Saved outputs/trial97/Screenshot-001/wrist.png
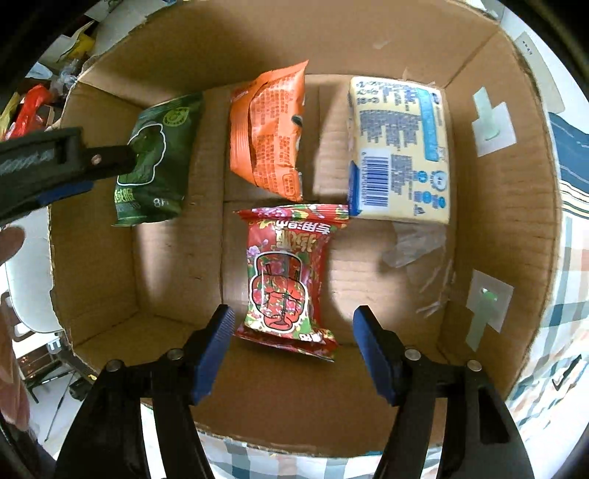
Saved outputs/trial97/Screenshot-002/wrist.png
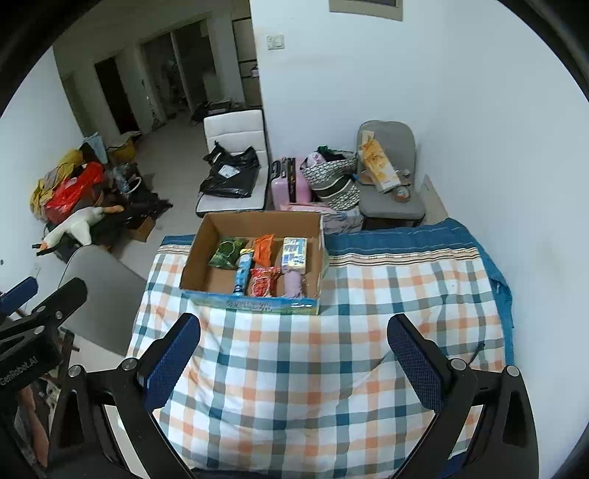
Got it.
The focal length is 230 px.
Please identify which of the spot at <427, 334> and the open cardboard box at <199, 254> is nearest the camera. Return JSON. {"result": "spot at <427, 334>"}
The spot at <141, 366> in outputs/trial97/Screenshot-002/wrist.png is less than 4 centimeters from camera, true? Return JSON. {"result": false}
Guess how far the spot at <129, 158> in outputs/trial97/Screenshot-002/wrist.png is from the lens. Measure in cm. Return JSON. {"result_cm": 282.2}
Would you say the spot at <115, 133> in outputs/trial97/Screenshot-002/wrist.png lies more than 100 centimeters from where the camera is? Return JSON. {"result": true}
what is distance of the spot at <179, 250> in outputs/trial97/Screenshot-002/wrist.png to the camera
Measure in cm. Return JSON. {"result_cm": 68.3}
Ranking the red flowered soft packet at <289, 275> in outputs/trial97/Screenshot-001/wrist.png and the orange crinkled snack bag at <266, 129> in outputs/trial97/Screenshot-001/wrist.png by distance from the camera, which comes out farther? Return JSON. {"result": "red flowered soft packet"}
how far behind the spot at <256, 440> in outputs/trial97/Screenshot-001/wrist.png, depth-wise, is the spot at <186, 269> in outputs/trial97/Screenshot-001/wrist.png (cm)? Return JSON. {"result_cm": 10.2}
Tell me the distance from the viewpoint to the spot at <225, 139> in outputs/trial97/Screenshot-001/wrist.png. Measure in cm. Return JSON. {"result_cm": 16.9}
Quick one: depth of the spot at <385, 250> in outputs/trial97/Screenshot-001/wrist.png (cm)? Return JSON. {"result_cm": 16.4}
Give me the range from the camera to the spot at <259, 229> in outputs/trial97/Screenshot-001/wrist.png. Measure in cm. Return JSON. {"result_cm": 14.5}
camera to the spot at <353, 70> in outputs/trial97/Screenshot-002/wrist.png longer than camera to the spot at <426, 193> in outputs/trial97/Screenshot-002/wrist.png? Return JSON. {"result": false}
